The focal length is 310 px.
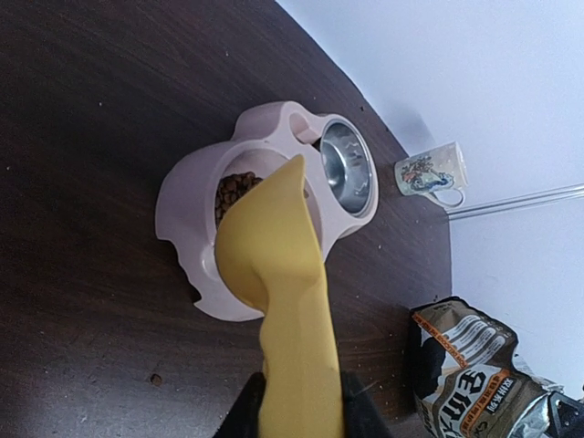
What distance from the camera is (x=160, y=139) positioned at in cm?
22.8

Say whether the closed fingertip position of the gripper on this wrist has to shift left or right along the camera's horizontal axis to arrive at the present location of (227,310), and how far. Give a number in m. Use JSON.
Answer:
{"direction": "left", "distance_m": 0.058}

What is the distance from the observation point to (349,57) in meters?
0.508

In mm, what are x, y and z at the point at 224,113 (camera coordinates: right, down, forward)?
(-76, -114, 285)

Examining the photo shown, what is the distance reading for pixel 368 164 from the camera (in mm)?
402

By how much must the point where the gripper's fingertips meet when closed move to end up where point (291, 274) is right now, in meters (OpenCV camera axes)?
(-0.004, -0.037, 0.013)

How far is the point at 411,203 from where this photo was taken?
655mm

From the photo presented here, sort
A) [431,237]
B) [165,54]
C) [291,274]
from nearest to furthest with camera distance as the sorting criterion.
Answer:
[291,274] < [165,54] < [431,237]

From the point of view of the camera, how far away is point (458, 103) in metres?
0.564

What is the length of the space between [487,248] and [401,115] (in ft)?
1.837

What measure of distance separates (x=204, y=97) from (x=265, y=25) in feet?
0.618

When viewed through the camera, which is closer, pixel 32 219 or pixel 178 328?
pixel 32 219

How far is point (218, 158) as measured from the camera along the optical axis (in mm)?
213

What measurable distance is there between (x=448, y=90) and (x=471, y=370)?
52.3 cm

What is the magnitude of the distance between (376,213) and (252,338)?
0.318 meters

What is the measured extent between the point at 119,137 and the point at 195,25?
16.7cm

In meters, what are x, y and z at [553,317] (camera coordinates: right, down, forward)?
(0.734, 0.258, 0.657)

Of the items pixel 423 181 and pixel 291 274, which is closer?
pixel 291 274

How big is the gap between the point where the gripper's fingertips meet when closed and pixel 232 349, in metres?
0.177

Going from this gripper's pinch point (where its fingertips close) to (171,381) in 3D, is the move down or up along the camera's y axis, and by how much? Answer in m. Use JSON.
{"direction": "down", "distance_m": 0.064}

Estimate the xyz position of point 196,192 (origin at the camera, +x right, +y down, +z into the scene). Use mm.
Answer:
(-71, -24, 202)

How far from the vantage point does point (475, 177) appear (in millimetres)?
785

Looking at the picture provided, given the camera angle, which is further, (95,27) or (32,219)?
(95,27)

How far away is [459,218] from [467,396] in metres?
0.759

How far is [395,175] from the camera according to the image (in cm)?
60.3

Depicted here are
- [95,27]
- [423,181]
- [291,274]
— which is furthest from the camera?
[423,181]

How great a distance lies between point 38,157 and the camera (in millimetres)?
150
